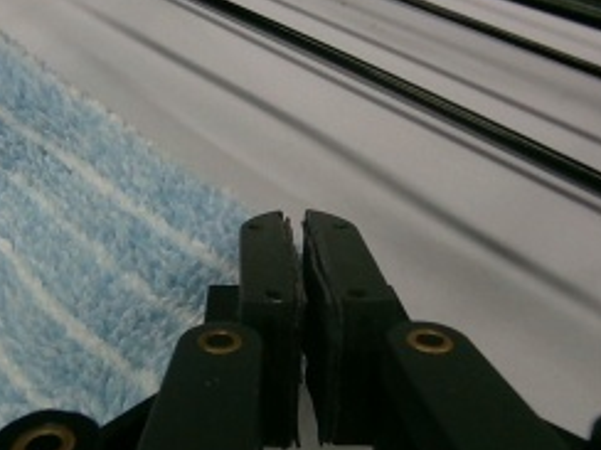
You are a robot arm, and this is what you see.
**How far away does pixel <38, 1> sit from the point where this was shot? (Unit: centimetres) Digits only.**
20.0

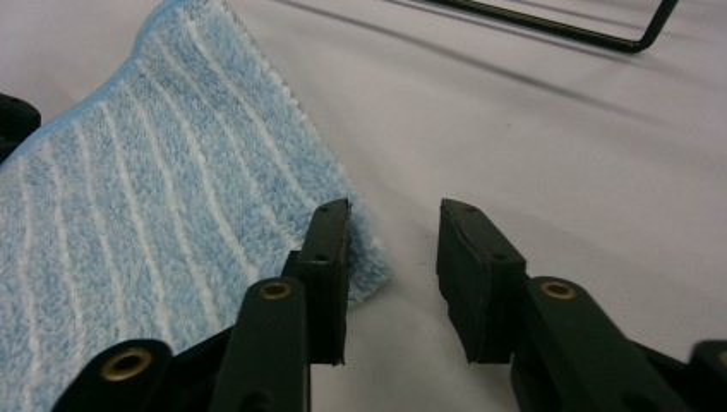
**How far away does pixel <650, 107> sit from the point where this was shot? (Unit: centimetres) Digits only.**
12.4

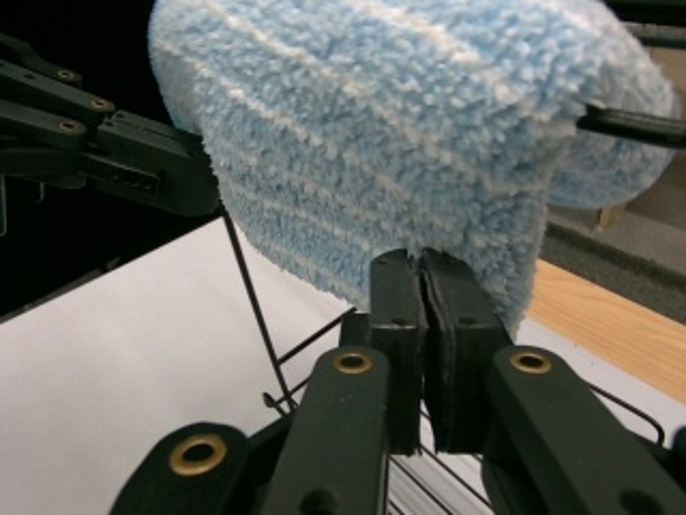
**How far away does pixel <301, 310> sit from the point where this was shot? (Unit: centimetres) Digits only.**
43.2

